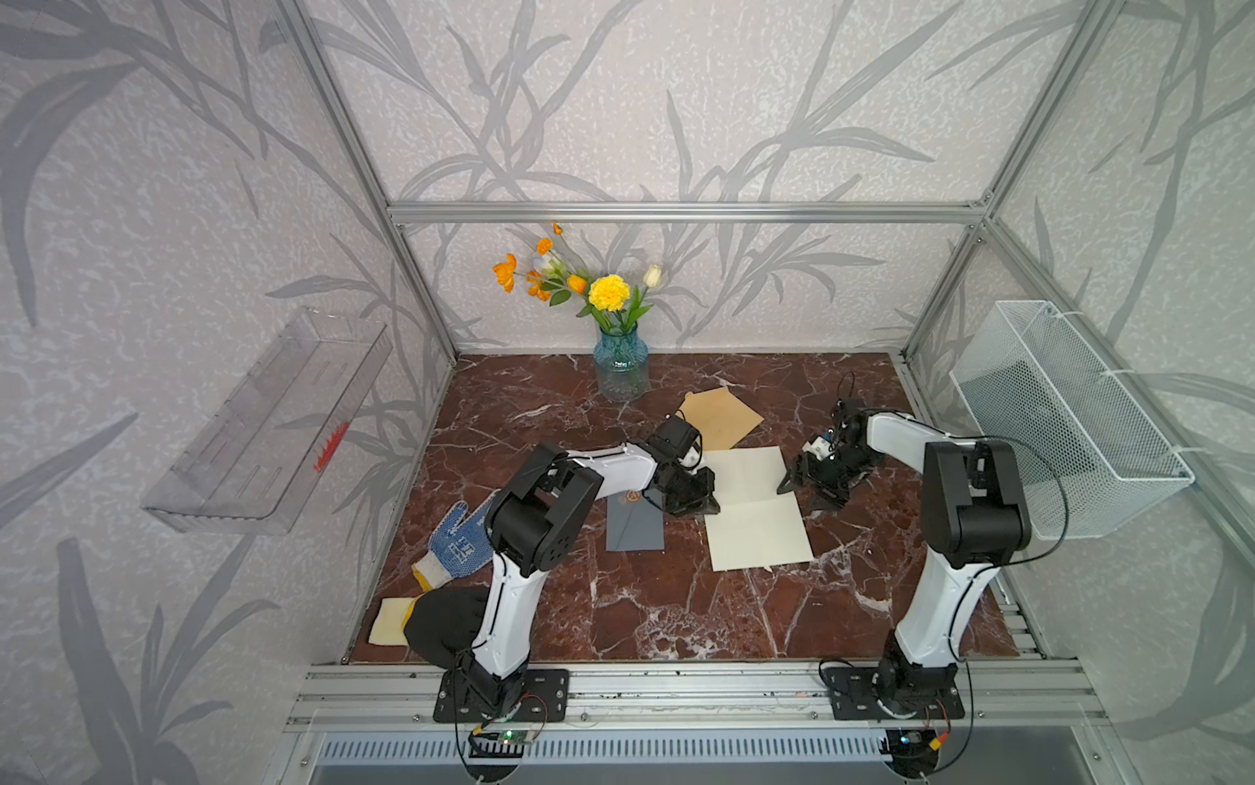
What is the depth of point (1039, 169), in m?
0.859
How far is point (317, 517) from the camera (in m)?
0.810
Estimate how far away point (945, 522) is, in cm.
53.3
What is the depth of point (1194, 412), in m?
0.614
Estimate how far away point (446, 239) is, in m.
1.026
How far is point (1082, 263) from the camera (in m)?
0.778
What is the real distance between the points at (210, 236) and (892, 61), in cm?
102.8
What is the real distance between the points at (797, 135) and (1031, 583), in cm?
92.0
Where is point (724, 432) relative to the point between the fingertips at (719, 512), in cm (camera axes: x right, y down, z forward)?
2.6, -14.6, 12.9
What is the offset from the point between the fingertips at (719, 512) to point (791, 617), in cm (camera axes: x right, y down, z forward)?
10.9, 15.2, -11.6
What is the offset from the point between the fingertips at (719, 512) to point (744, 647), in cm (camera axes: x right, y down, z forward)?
2.3, 18.9, -14.5
